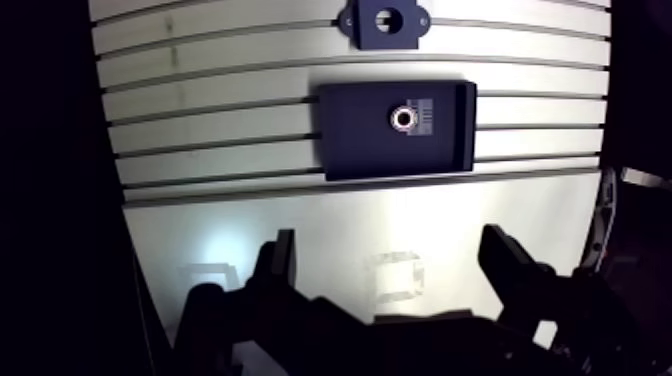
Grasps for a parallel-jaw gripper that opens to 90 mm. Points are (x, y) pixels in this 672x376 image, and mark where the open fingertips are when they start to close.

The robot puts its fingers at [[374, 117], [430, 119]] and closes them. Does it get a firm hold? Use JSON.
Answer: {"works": true}

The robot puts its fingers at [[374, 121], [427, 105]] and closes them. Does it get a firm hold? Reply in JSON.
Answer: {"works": true}

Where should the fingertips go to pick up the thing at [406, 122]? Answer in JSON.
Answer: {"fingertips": [[381, 117], [423, 119]]}

